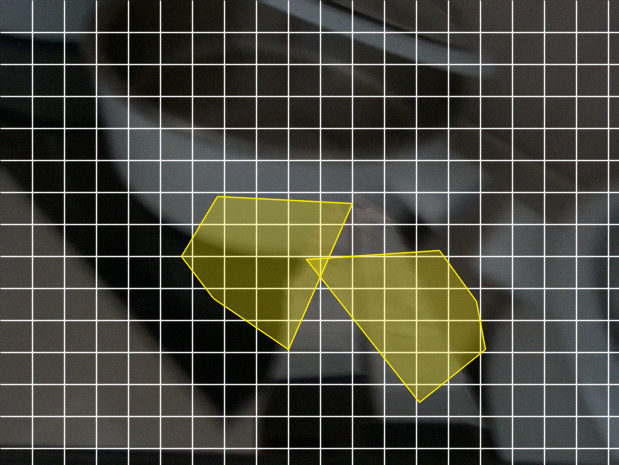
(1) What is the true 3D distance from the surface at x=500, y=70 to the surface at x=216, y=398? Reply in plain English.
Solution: A string stretched from the surface at x=500, y=70 to the surface at x=216, y=398 would measure 17.2 in.
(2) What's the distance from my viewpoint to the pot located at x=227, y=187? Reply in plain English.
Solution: The distance from the camera to the pot located at x=227, y=187 is 10.9 in.
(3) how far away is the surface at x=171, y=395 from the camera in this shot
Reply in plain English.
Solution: The camera depth at the surface at x=171, y=395 is 9.6 in.
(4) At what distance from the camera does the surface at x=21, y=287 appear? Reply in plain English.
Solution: Measured from the camera, the surface at x=21, y=287 is 10.9 in away.
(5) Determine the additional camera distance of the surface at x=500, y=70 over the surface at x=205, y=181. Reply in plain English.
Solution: The front-to-back separation from the surface at x=205, y=181 back to the surface at x=500, y=70 is 6.9 in.
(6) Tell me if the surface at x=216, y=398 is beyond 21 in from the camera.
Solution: no
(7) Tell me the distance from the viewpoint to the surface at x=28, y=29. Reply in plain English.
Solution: The surface at x=28, y=29 appears at a camera distance of 19.0 in.
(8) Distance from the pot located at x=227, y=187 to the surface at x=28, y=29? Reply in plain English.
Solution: From the surface at x=28, y=29 to the pot located at x=227, y=187 it is 15.7 in.
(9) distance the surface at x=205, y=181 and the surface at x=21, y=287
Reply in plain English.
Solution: The straight-line distance between the surface at x=205, y=181 and the surface at x=21, y=287 is 5.6 in.
